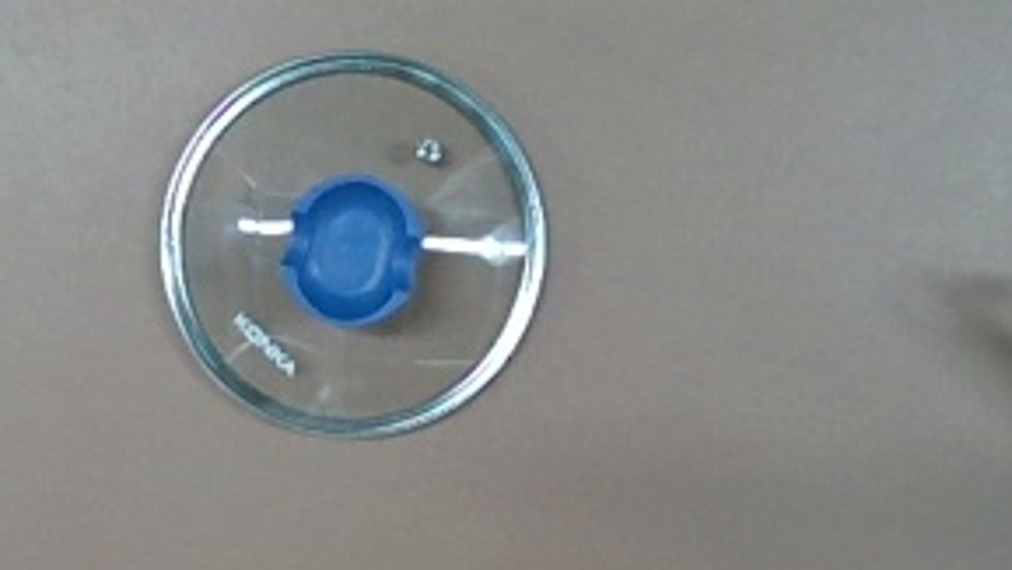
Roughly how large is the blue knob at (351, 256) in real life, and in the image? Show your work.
Actual size ≈ 6.0 cm
Edges: (340, 321), (366, 177)
Size in pixels = √((366 − 340)² + (321 − 177)²) = 146 px
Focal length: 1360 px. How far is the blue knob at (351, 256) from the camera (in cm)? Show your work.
Depth = focal length × actual size ÷ size in pixels = 1360 × 6.0 ÷ 146 = 55.9 cm
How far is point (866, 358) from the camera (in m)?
0.624
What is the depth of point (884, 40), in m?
0.599
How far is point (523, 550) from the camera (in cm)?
64.2
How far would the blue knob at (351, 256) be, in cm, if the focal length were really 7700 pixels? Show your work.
Depth = focal length × actual size ÷ size in pixels = 7700 × 6.0 ÷ 146 = 316.4 cm
